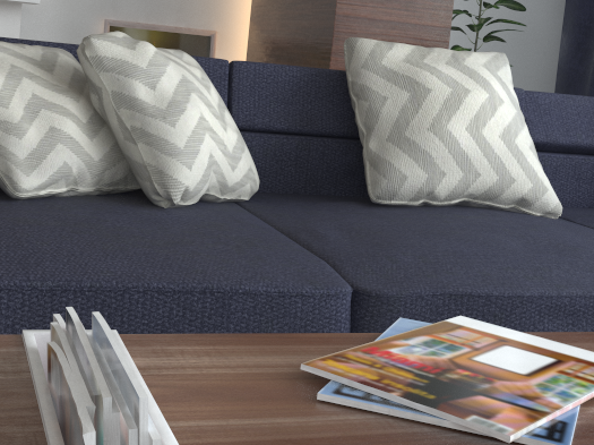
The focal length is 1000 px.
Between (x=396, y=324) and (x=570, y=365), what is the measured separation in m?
0.21

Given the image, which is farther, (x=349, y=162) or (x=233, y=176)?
(x=349, y=162)

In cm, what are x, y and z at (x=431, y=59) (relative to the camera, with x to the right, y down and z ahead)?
(33, -40, 240)

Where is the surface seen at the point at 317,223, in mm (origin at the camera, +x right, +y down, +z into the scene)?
(41, 1, 1999)

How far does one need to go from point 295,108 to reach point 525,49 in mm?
2770

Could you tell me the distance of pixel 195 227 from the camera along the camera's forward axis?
182 centimetres

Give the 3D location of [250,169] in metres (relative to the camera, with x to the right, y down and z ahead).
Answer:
(-0.10, -0.12, 2.19)

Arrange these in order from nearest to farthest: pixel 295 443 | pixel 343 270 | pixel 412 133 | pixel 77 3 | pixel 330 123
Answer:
pixel 295 443 < pixel 343 270 < pixel 412 133 < pixel 330 123 < pixel 77 3

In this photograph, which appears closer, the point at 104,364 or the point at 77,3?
the point at 104,364

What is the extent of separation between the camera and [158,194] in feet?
6.30

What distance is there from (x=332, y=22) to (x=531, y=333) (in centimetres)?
241

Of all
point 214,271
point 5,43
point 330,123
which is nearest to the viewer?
point 214,271

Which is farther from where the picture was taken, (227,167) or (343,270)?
(227,167)

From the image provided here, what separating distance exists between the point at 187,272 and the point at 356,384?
626 mm

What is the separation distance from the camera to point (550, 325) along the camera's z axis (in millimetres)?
1673

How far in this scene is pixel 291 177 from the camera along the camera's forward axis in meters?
2.42

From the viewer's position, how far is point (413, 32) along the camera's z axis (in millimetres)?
3534

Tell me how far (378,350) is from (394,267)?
0.68 metres

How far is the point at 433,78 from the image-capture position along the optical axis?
233cm

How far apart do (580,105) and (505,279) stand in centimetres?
122

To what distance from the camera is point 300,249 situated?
176cm

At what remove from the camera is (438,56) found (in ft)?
7.93

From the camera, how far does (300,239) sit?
1.86 meters
